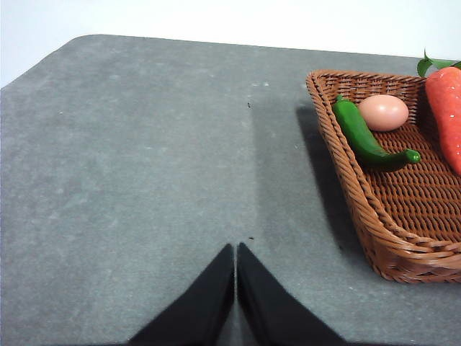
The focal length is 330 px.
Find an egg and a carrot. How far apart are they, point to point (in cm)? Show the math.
Egg: pixel (384, 112), depth ~ 37.8 cm
Carrot: pixel (446, 109), depth ~ 36.2 cm
Gap across the image ~ 6.2 cm
Depth gap = 37.8 - 36.2 = 1.6 cm
Total distance = sqrt(gap across the image**2 + depth gap**2) = sqrt(6.2**2 + 1.6**2) = 6.4 cm
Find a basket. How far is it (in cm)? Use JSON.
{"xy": [382, 238], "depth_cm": 19.5}
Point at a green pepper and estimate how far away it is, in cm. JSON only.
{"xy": [364, 138], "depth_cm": 34.5}
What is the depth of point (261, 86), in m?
0.513
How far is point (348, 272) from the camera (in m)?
0.246
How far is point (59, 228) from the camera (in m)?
0.260
